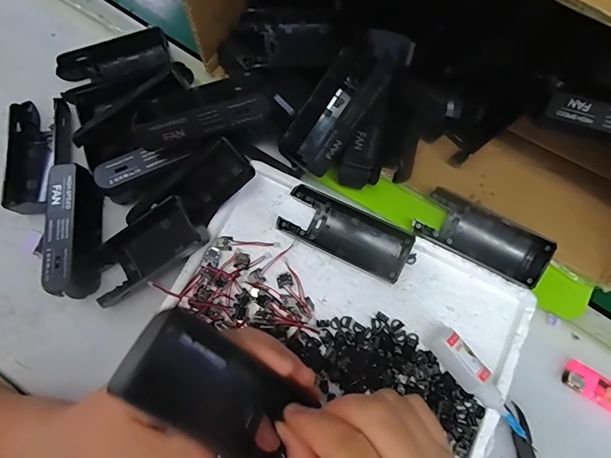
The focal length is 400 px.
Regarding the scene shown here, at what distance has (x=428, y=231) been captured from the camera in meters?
0.347

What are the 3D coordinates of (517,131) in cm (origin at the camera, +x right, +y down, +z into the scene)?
(20.6, -9.5, 38.5)

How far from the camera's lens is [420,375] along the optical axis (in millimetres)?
311

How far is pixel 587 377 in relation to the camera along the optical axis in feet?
1.060

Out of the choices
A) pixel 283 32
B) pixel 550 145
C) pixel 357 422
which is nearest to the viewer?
pixel 357 422

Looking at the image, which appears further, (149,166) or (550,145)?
(550,145)

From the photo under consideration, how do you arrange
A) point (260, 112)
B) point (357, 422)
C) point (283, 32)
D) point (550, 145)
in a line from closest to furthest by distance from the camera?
point (357, 422), point (260, 112), point (283, 32), point (550, 145)

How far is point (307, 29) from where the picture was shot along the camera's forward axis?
34.6cm

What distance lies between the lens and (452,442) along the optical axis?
0.303 meters

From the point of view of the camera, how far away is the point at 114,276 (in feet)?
1.147

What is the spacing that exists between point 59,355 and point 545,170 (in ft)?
1.544

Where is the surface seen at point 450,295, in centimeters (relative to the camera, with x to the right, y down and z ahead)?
(12.3, 5.6, 33.6)

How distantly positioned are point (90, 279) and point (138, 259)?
1.82 inches

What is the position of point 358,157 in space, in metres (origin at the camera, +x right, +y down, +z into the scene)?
(0.043, -0.058, 0.323)

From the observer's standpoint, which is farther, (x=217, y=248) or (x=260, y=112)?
(x=217, y=248)

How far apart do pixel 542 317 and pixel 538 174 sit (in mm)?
136

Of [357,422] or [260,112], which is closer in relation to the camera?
[357,422]

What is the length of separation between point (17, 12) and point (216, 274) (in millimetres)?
353

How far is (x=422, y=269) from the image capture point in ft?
1.112

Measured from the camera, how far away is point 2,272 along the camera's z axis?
0.349 m

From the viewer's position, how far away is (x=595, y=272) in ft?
1.124

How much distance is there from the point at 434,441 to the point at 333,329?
0.457 feet

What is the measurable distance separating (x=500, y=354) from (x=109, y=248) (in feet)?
1.100
